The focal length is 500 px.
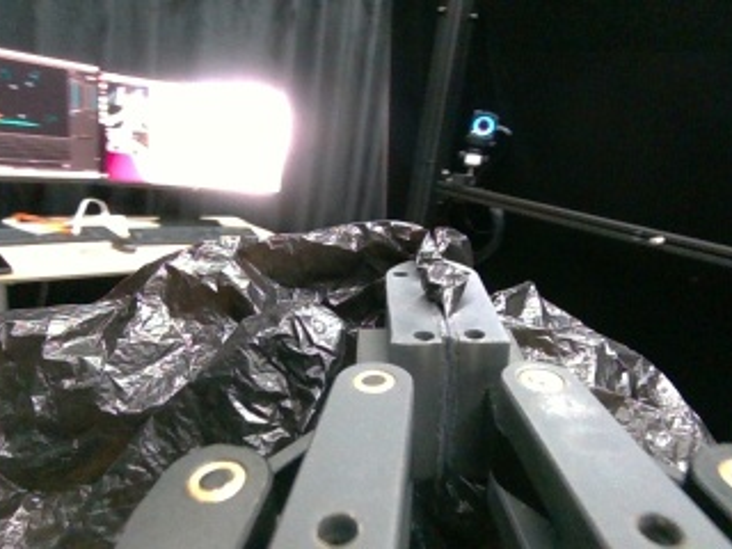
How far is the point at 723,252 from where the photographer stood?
3.342 ft

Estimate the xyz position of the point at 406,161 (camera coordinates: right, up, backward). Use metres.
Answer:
(0.126, 0.353, -1.549)

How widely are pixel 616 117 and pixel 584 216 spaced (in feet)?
0.825

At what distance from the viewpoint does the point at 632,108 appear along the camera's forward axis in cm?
117.0

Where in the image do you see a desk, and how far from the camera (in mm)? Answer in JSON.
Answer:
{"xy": [30, 252], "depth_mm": 1299}

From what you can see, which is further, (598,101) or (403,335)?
(598,101)

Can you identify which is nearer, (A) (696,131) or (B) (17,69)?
(A) (696,131)

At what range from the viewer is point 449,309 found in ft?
0.305

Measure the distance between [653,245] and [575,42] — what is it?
22.03 inches

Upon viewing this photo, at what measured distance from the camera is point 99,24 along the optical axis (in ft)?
5.284

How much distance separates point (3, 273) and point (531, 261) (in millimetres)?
1340

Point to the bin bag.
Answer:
(142,367)

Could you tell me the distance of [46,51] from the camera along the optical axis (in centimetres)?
153.9

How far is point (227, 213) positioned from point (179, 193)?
0.243 meters

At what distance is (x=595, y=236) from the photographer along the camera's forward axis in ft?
4.096

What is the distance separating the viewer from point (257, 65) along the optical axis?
200.4cm

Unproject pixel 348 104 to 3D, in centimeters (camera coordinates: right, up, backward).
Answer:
(-8.0, 81.6, -237.8)

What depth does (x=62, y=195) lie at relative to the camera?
1.603 metres

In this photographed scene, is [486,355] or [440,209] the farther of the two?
[440,209]
